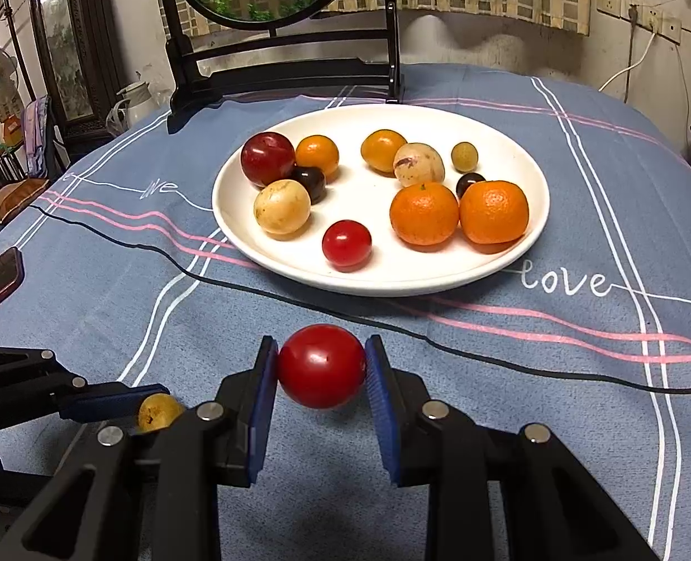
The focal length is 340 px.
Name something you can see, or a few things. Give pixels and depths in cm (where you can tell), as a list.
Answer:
- white plate [239,230]
- red round fruit [322,365]: 11.0 cm

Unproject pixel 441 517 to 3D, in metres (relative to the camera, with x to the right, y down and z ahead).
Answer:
(0.018, 0.043, 0.050)

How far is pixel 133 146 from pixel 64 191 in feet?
0.417

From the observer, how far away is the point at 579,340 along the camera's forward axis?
0.512ft

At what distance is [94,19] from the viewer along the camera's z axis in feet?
2.720

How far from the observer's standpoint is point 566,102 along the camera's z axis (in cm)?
36.2

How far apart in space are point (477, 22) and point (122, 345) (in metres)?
1.114

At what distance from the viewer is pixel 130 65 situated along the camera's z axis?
1.135 metres

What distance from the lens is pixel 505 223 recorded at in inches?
7.26

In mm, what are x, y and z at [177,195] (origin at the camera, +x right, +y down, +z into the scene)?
(-155, -78, 285)

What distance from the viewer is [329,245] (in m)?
0.197

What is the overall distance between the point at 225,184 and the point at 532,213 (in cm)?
22.3

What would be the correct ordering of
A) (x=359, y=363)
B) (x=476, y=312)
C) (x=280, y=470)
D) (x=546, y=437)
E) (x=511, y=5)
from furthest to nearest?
(x=511, y=5), (x=476, y=312), (x=280, y=470), (x=359, y=363), (x=546, y=437)

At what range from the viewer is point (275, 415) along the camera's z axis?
0.156 metres

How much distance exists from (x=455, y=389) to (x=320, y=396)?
7.5 cm

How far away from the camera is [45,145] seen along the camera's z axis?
3.884 ft

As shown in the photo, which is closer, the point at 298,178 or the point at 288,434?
the point at 288,434

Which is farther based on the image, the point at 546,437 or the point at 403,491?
the point at 403,491
